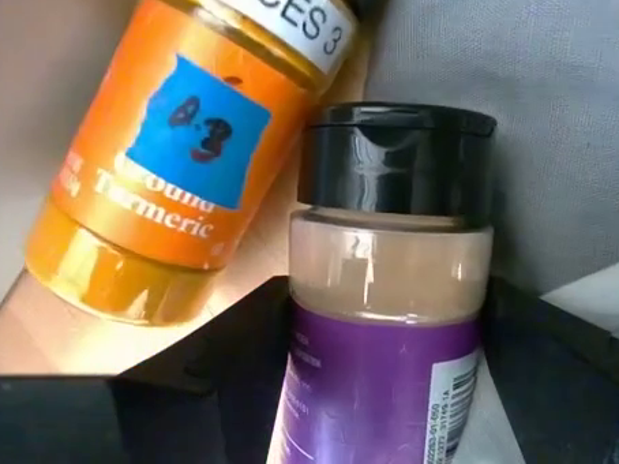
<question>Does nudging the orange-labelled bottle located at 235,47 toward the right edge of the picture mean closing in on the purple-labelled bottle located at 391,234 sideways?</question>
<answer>yes</answer>
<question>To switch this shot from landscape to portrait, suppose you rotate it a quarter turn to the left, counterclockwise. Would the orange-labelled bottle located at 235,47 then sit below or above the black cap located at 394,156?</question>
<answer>below</answer>
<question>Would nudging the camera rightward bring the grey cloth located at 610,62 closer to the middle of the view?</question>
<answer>yes</answer>
